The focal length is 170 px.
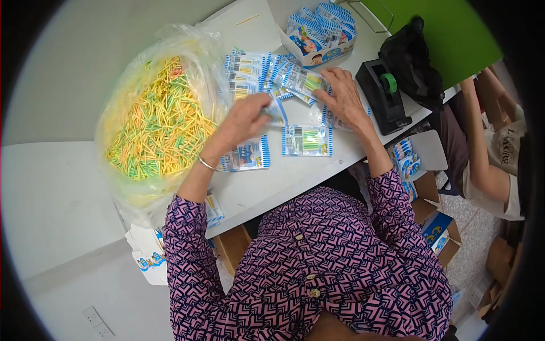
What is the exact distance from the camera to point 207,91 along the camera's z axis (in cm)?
35.9

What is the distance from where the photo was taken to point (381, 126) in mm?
300

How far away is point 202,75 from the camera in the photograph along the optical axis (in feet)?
1.093

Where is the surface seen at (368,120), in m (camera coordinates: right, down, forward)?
(0.184, -0.098, 0.262)

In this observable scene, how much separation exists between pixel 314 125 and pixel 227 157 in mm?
204

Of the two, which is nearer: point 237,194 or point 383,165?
point 383,165

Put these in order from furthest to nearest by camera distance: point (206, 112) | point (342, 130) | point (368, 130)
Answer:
1. point (206, 112)
2. point (342, 130)
3. point (368, 130)

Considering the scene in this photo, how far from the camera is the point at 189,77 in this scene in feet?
1.113

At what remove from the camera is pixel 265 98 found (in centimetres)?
28.0

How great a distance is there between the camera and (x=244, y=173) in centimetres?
38.9

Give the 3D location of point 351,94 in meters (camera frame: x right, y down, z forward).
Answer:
(0.153, -0.144, 0.258)

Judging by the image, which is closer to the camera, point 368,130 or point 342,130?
point 368,130

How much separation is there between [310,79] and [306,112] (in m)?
0.077

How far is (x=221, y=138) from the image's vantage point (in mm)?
273

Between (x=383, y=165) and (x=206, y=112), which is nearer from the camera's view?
(x=383, y=165)

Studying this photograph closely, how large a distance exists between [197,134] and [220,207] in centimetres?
19.0

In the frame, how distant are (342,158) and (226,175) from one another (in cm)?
26.3

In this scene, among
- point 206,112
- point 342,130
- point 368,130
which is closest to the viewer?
point 368,130

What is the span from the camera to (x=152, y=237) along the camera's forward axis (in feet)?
1.535

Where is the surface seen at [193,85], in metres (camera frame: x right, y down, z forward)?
(-0.172, -0.214, 0.347)

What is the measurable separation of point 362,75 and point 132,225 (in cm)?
84.5

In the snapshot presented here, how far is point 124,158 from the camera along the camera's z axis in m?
0.383

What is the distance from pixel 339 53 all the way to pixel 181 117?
0.403 meters
